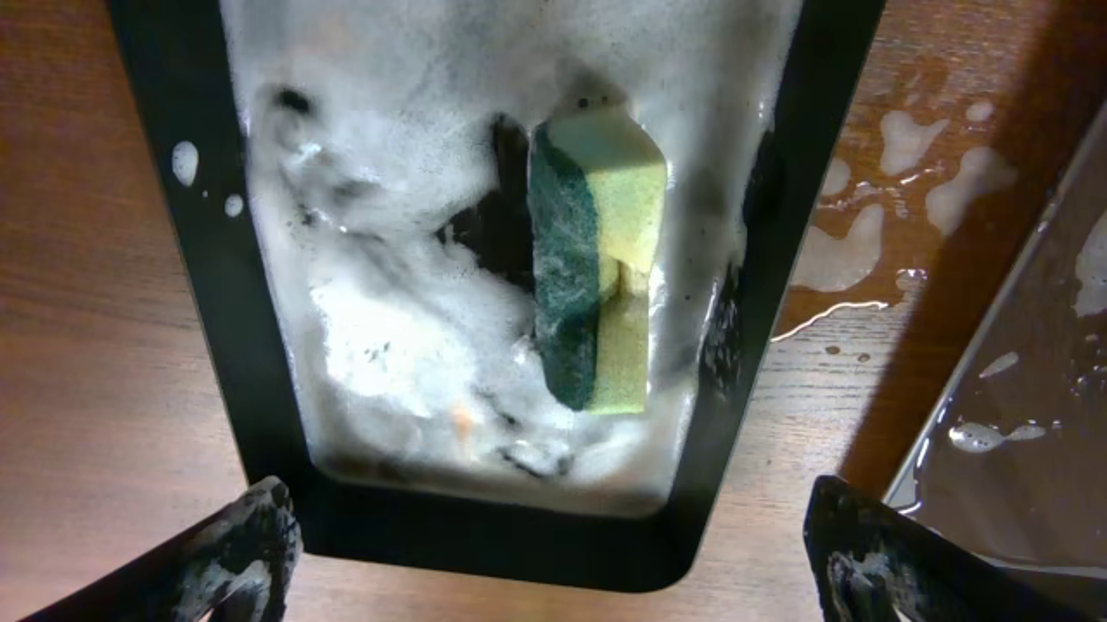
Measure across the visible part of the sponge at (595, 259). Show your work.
Physical size ≈ 3.5 cm
Endpoints: (534, 255), (652, 264)
Size in pixels = √((652 − 534)² + (264 − 255)²) = 118 px
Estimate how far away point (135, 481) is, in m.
0.300
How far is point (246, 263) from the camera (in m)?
0.205
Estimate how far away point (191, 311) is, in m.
0.240
